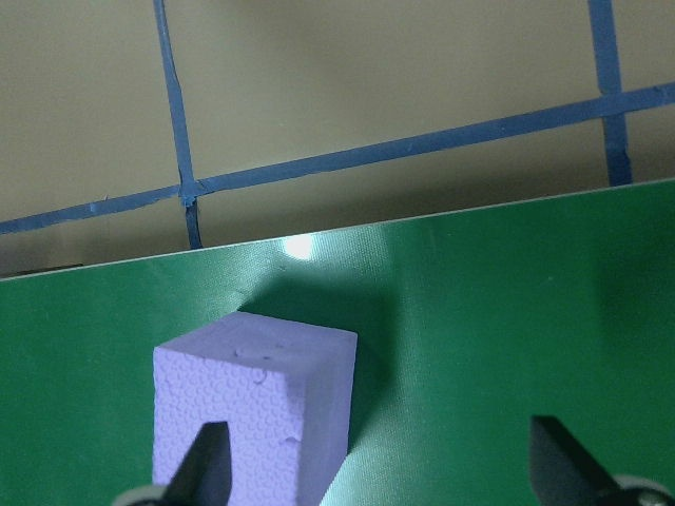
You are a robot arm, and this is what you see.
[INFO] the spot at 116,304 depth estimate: 9.9 in
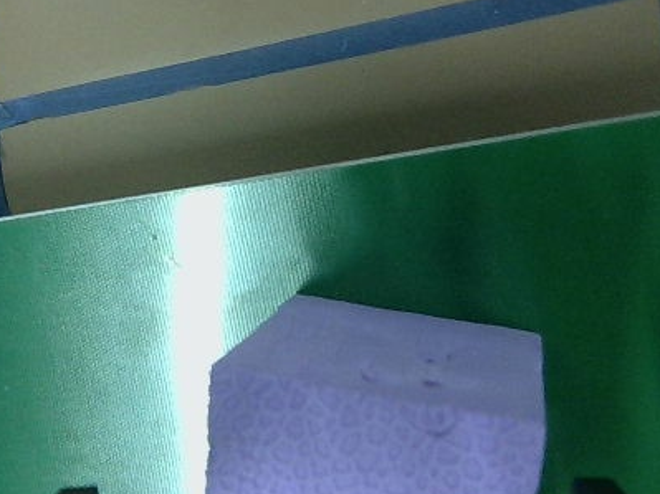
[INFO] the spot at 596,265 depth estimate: 7.1 in
